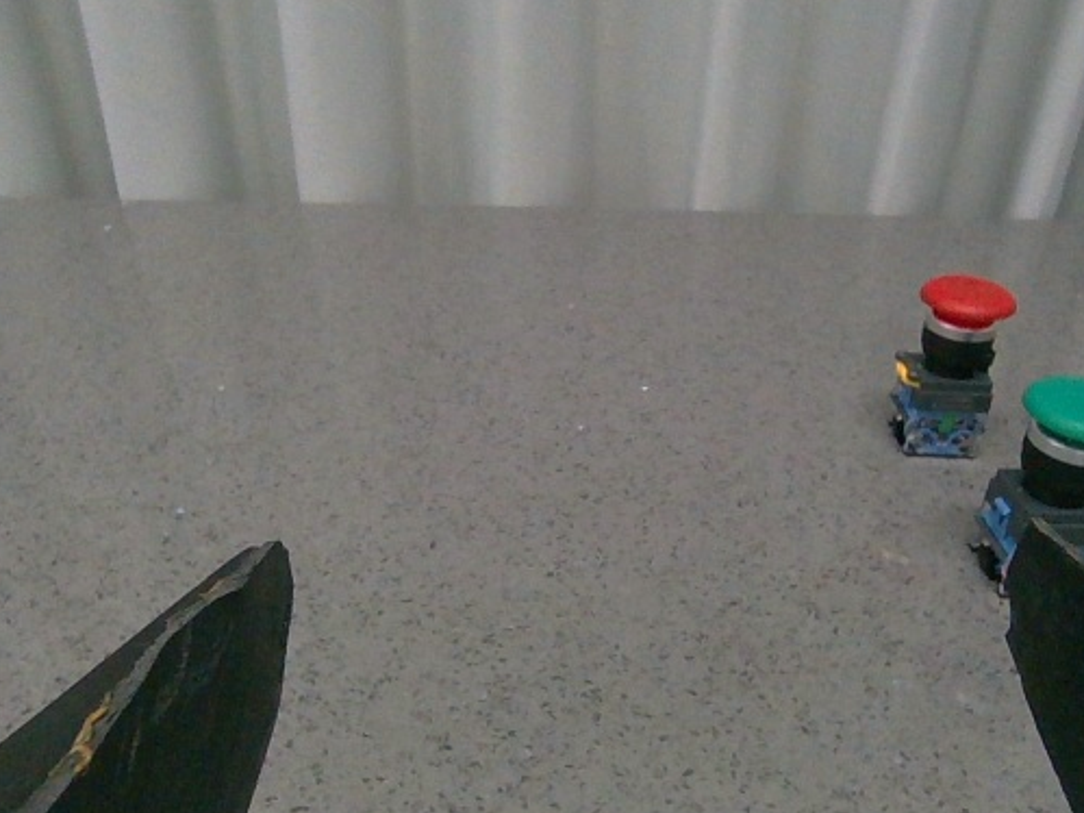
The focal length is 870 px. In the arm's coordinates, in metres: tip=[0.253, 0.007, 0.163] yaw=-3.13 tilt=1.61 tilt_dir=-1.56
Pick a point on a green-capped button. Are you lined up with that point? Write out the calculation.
Green-capped button: at (1082, 416)
Going straight down, the gripper lands: below the image
Gap right in the image ≈ 0.167 m
Gap up in the image ≈ 0.164 m
Image right, in the arm's axes = (cos(yaw), sin(yaw)) = (cos(-3.13), sin(-3.13)) = (-1.000, -0.012)
Image up, in the arm's axes = (-sin(yaw), cos(yaw)) = (0.012, -1.000)
Move = gap right * image right + gap up * image up = 0.167 * (-1.000, -0.012) + 0.164 * (0.012, -1.000) = (-0.165, -0.166) m
New position = tip + move = (0.253, 0.007) + (-0.165, -0.166) = (0.088, -0.159) m
Distance to move = sqrt((-0.165)^2 + (-0.166)^2) = 0.234 m
Lined up (within 0.02 m)? 0.234 >= 0.02, so no
